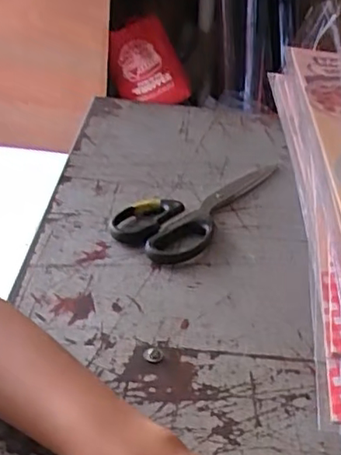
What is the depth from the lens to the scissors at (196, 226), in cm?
51.2
